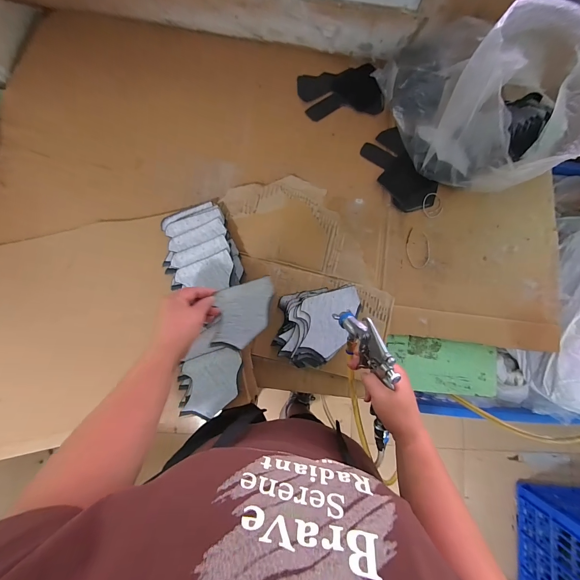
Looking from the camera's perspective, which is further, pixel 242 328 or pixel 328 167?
pixel 328 167

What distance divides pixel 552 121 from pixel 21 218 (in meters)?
1.006

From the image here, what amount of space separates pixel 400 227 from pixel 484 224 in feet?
0.594

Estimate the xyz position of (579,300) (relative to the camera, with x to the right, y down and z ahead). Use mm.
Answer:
(645, 21, 607)

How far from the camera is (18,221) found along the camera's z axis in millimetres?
592

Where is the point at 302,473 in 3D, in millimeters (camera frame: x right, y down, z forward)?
(13, 159, 260)

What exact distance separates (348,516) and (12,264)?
2.285 feet

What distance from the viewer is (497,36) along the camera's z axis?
43.0 cm

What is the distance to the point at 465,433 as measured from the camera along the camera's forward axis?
1.283 meters

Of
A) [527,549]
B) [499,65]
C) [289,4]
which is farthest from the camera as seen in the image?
[527,549]

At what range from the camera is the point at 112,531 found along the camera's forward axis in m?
0.216

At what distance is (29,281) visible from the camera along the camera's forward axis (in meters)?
0.579

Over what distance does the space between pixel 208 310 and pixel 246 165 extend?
31.8cm

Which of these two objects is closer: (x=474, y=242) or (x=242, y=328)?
(x=242, y=328)

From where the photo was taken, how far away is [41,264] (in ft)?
1.888

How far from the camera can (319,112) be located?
0.623m

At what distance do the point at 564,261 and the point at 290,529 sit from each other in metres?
0.819

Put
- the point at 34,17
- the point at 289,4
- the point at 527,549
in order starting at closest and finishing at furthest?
the point at 289,4, the point at 34,17, the point at 527,549

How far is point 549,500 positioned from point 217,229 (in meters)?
1.554

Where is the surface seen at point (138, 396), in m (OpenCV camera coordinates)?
(-0.184, 0.129, 0.377)

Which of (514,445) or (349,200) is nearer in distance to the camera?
(349,200)

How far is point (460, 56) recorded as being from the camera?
503 millimetres

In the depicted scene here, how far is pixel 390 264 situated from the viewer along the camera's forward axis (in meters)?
0.580
